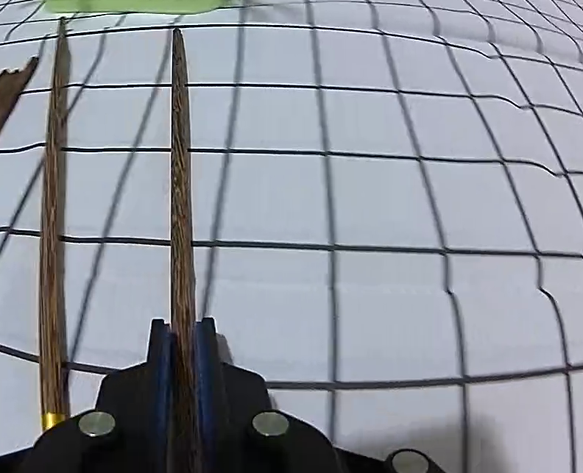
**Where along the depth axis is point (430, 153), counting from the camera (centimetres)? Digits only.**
18.4

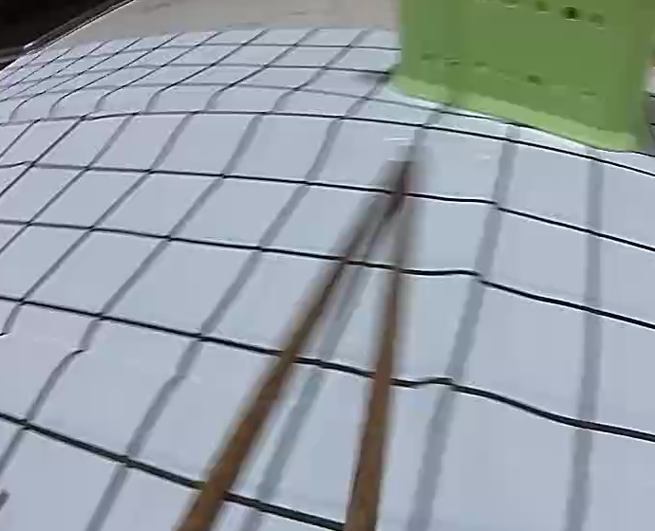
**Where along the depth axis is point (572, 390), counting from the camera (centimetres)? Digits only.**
15.4

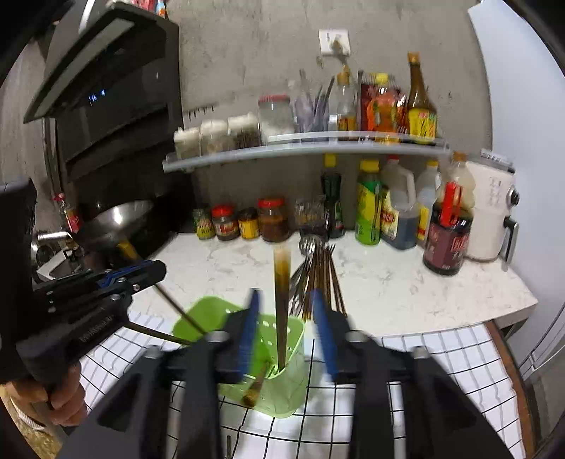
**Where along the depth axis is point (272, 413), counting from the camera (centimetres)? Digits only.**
22.3

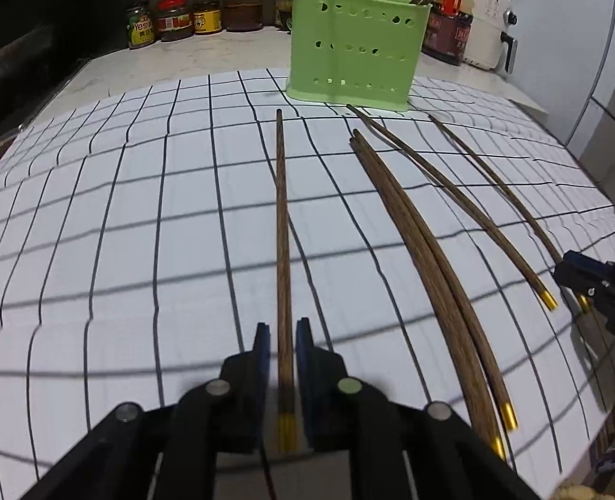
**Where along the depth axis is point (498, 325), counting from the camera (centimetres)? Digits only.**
14.2

